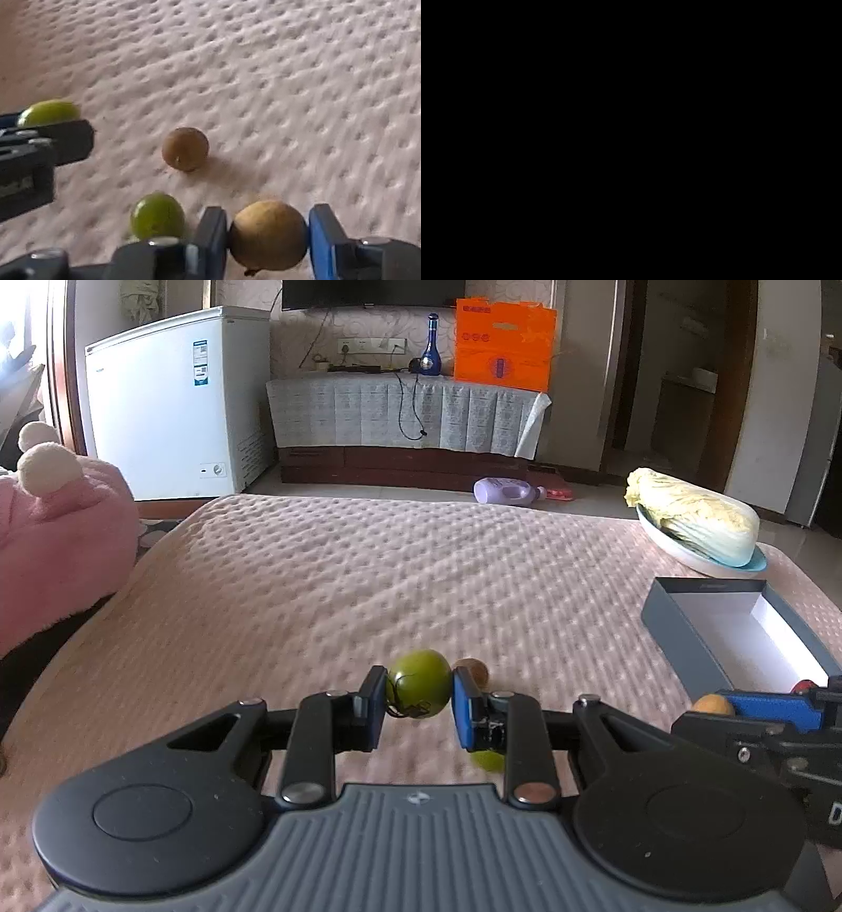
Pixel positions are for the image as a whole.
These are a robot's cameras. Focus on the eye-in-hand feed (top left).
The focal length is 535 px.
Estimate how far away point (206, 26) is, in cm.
42.8
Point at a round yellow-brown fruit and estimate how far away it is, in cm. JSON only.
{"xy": [268, 234], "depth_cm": 12.8}
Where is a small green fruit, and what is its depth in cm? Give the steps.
Position in the image: (157, 216)
Edges: (130, 217), (184, 214)
Span in the image = sqrt((184 - 130)^2 + (217 - 214)^2) = 54 px
Actual span ≈ 2.6 cm
Depth = focal length * actual span / span in the image = 535 * 2.6 / 54 = 25.8 cm
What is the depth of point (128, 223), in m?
0.269
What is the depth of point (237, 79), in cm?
35.9
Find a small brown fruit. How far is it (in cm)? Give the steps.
Position in the image: (186, 148)
Edges: (164, 138), (207, 159)
Span in the image = sqrt((207 - 164)^2 + (159 - 138)^2) = 48 px
Actual span ≈ 2.6 cm
Depth = focal length * actual span / span in the image = 535 * 2.6 / 48 = 29.0 cm
